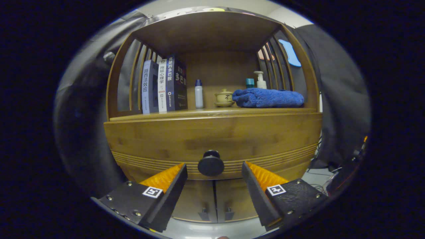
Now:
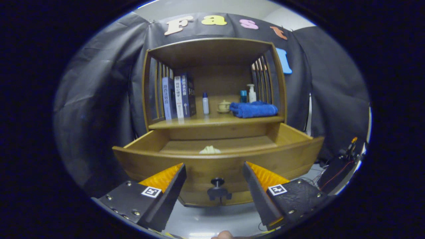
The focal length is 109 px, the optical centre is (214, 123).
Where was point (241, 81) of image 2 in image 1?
[245, 71]
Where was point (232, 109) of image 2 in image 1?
[238, 97]
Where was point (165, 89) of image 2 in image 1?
[145, 73]
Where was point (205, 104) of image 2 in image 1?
[198, 93]
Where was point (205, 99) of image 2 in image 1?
[198, 88]
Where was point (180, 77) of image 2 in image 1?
[167, 60]
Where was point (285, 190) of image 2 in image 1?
on the gripper
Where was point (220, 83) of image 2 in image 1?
[219, 71]
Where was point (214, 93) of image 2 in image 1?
[212, 83]
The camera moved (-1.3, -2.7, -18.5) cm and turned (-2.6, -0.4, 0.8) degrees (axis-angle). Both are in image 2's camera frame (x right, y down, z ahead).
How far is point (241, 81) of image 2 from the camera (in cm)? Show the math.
Same point in image 1: (245, 71)
Lens distortion: too large to triangulate
Depth by eye ≈ 67.4 cm
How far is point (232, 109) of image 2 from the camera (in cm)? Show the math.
Same point in image 1: (238, 97)
Lens distortion: too large to triangulate
Depth by eye ≈ 50.1 cm
